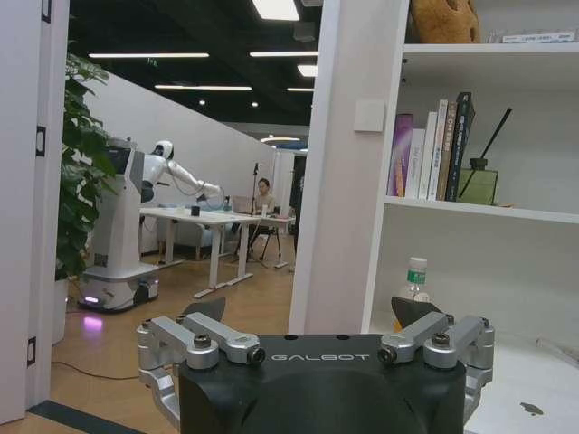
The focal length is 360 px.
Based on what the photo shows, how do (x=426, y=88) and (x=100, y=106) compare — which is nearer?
(x=426, y=88)

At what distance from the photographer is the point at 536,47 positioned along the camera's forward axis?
0.73m

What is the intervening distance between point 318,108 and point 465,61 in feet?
1.41

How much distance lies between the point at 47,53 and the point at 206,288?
2.59 m

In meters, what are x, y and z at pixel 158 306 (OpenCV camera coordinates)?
(-1.122, 0.725, 3.021)

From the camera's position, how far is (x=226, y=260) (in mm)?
5122

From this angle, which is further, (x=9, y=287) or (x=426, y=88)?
(x=9, y=287)

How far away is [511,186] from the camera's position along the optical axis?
0.97 meters

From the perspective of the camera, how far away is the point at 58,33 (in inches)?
59.02

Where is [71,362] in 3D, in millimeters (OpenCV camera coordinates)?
(-1251, 805, 2008)

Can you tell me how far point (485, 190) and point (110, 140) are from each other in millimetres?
2683

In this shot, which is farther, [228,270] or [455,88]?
[228,270]

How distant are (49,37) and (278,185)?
406.8 centimetres

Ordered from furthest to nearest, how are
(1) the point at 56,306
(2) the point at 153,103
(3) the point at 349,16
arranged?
1. (2) the point at 153,103
2. (1) the point at 56,306
3. (3) the point at 349,16

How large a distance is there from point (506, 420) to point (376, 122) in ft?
2.62

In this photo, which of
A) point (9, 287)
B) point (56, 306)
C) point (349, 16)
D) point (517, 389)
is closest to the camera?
point (517, 389)

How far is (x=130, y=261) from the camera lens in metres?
2.86

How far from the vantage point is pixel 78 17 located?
5.75m

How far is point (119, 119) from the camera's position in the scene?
4.19 meters

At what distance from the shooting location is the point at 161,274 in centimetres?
397.1

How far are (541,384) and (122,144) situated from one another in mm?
2850

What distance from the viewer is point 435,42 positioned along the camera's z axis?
0.81m

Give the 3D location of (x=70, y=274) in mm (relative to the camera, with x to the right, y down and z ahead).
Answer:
(-1391, 337, 2228)
